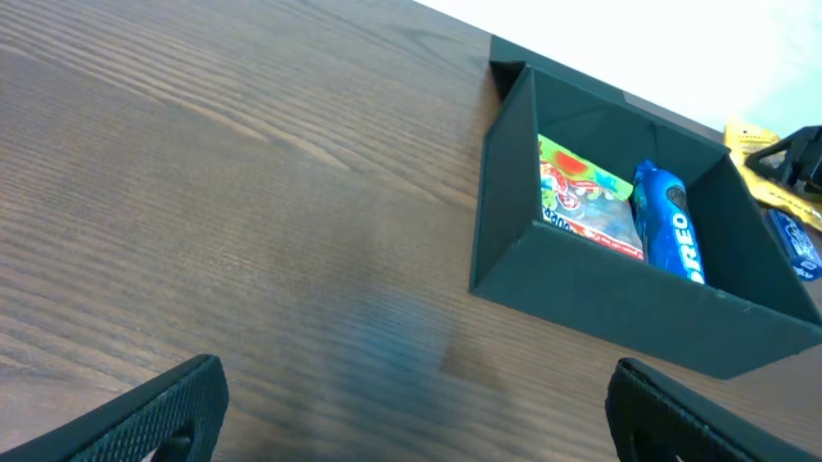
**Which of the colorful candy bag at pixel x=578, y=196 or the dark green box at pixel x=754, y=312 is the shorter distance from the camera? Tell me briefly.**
Should be the dark green box.

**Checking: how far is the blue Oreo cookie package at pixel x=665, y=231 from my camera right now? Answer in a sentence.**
That's 31.8 cm.

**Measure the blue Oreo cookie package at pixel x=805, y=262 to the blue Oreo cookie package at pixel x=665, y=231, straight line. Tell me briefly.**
Roughly 21.3 cm.

